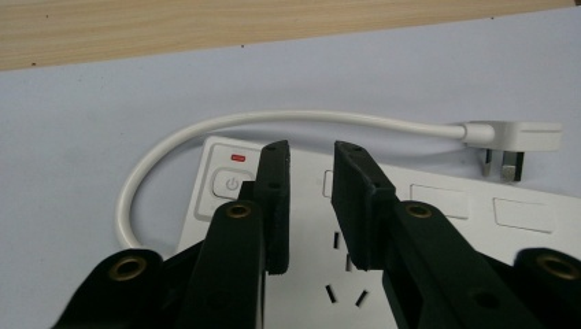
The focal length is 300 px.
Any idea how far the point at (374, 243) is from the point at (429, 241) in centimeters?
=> 2.0 centimetres
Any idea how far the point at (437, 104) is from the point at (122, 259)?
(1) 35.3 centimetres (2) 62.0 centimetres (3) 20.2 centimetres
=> 3
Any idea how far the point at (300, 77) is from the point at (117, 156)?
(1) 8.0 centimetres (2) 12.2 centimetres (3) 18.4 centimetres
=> 2
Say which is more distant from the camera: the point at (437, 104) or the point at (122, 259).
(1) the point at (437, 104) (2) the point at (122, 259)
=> 1
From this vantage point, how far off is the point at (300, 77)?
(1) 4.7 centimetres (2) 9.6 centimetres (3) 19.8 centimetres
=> 3
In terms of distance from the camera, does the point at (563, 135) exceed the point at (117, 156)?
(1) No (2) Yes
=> 2
